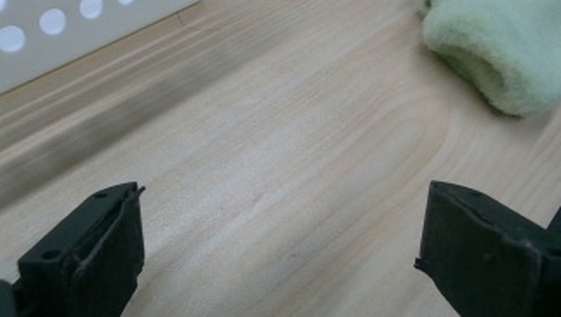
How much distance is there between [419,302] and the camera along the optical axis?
12.2 cm

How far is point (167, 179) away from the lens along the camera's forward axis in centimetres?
12.6

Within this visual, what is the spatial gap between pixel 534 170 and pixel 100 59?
0.187m

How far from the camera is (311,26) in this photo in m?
0.187

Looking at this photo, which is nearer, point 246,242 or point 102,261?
point 102,261

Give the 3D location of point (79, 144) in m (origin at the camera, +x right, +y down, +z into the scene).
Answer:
(-0.071, -0.005, 0.126)

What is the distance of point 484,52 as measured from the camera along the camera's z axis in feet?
0.547

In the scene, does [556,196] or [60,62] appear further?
[556,196]

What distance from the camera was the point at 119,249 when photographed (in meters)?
0.076

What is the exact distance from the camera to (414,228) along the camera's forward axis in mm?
137

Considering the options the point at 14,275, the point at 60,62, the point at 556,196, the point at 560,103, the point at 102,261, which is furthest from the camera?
the point at 560,103

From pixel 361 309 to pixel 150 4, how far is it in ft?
0.464

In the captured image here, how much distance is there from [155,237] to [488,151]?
14.1 cm

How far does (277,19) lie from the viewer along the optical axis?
0.184 metres

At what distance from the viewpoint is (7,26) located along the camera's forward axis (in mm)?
112

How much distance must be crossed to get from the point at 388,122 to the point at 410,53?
49mm

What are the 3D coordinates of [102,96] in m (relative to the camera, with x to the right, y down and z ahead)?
(-0.069, -0.024, 0.139)

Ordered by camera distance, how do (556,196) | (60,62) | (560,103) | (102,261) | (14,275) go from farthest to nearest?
(560,103)
(556,196)
(60,62)
(14,275)
(102,261)

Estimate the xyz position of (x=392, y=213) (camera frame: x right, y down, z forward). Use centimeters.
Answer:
(4.0, 2.0, 13.8)

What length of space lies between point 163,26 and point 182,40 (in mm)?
12

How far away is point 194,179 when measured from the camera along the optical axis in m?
0.129

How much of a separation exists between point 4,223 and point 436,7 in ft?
0.650
